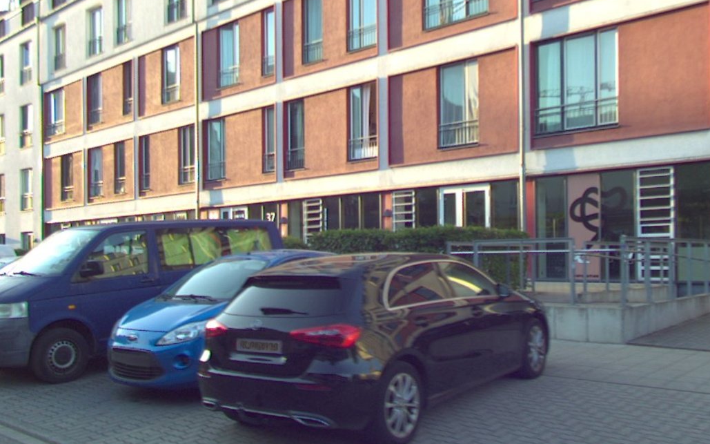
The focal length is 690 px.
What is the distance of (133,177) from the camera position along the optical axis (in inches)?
1236

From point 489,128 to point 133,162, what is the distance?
730 inches

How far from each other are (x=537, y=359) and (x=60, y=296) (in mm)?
5587

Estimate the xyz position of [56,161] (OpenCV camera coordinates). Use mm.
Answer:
(-15787, -3068, 36636)

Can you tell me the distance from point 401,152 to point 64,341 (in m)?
14.1

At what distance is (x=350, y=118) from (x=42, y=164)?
22609mm

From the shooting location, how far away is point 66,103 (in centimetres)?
3604

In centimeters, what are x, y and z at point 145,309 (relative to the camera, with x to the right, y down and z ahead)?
(-231, 95, 759)

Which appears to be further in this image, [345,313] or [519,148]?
[519,148]

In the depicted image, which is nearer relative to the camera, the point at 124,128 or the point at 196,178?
the point at 196,178

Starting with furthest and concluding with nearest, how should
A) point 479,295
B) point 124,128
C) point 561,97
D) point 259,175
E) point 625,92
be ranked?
1. point 124,128
2. point 259,175
3. point 561,97
4. point 625,92
5. point 479,295

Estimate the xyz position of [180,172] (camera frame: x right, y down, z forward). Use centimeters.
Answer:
(-737, -204, 2918)

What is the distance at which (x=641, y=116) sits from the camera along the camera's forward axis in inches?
640

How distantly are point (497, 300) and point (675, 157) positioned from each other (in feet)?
36.1

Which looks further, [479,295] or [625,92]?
[625,92]

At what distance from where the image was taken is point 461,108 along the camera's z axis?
19.8m

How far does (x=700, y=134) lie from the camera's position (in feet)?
50.5

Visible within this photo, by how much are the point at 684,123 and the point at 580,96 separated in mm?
2747

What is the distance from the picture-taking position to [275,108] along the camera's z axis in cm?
2496

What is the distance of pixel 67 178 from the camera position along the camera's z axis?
36.3 m

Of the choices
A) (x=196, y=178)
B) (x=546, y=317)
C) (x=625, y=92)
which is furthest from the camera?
(x=196, y=178)

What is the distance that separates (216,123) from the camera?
28014 mm

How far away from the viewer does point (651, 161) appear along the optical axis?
16056mm
